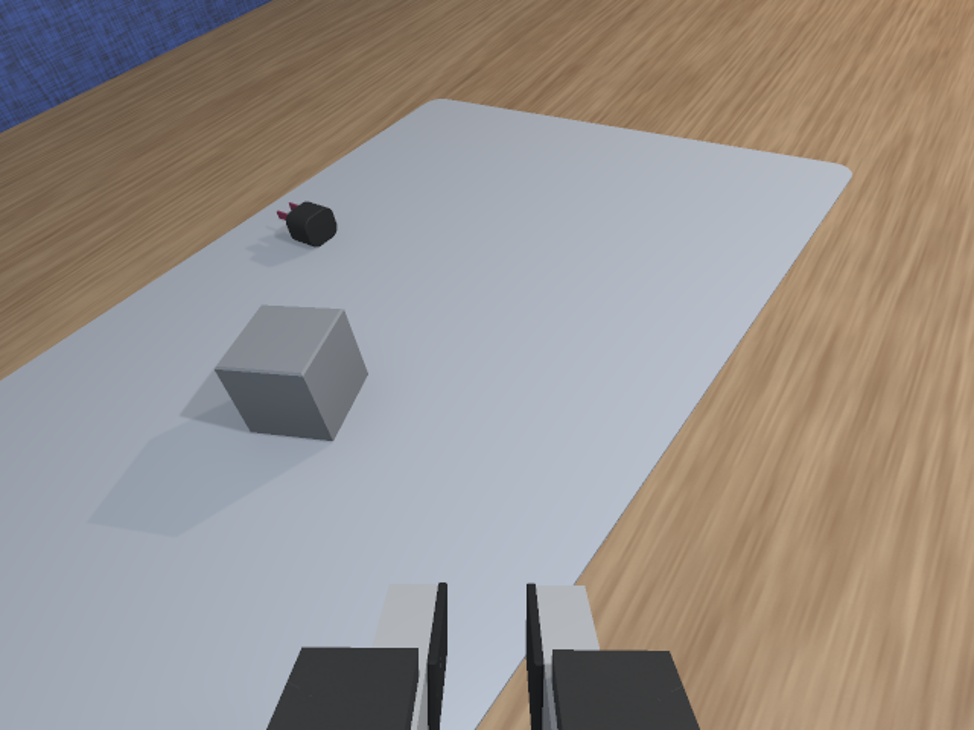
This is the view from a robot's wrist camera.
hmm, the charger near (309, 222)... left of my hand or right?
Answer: left
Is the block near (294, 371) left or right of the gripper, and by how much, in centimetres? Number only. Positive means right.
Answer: -9.8
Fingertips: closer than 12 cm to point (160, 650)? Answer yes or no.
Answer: No
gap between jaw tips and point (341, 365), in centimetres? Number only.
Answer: 24.2
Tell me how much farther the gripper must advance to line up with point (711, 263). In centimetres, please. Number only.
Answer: 30.4
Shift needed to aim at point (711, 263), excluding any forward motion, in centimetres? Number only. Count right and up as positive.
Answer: [+14.0, +5.4]
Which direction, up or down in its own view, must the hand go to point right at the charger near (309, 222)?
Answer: up
